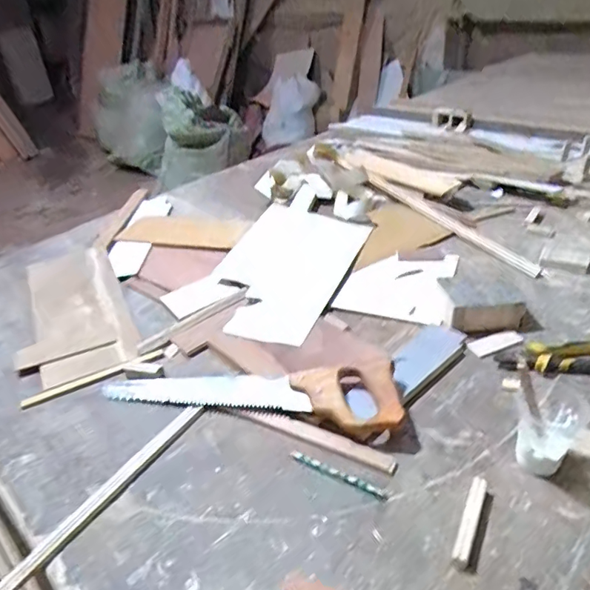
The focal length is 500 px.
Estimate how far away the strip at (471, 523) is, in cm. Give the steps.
Edges: (481, 477), (457, 567)
Actual size ≈ 9.6 cm
Size in the image = √((481 - 457)² + (567 - 477)²) = 93 px
Distance = focal length · actual size / size in the image = 500 · 9.6 / 93 = 51.6 cm
